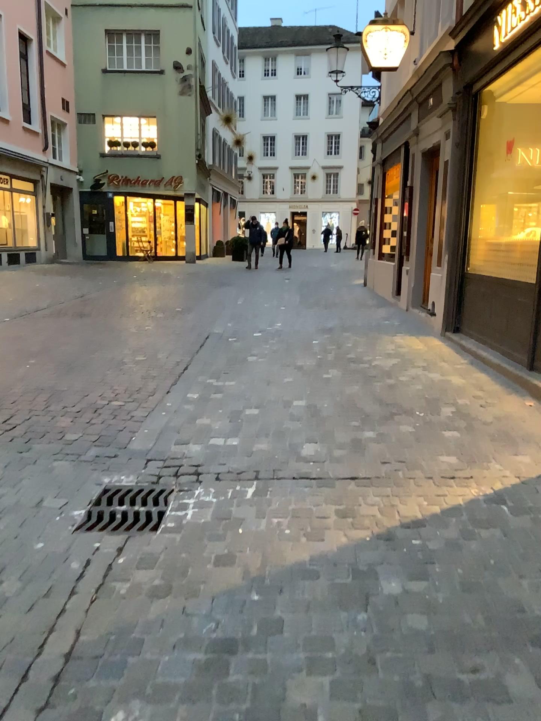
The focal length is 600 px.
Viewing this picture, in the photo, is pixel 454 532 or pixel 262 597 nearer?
pixel 262 597

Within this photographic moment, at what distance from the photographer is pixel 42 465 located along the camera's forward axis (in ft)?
10.6

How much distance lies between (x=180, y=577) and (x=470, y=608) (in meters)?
1.02

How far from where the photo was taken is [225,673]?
5.65 ft

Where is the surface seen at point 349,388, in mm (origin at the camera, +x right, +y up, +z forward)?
(632, -285, 4723)

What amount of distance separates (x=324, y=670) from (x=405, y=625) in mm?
344

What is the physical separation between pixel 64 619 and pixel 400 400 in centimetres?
299

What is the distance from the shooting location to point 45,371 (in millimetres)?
4945

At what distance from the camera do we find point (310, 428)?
3865 millimetres

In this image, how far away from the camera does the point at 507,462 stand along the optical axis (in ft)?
10.7

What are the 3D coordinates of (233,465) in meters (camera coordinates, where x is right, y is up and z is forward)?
(-0.20, -0.62, 3.30)

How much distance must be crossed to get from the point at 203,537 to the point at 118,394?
2276mm

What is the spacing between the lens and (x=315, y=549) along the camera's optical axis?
2.39 meters

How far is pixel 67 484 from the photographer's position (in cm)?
302

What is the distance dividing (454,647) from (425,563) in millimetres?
461

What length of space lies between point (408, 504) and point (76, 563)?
147 centimetres

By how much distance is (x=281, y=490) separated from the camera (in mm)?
2953

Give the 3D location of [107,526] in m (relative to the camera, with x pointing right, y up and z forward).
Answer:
(-0.70, -0.76, 2.60)

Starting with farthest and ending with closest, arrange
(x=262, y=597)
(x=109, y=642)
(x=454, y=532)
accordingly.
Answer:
(x=454, y=532)
(x=262, y=597)
(x=109, y=642)

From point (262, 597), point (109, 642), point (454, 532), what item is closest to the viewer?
point (109, 642)

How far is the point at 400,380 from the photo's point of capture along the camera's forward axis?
16.2 ft
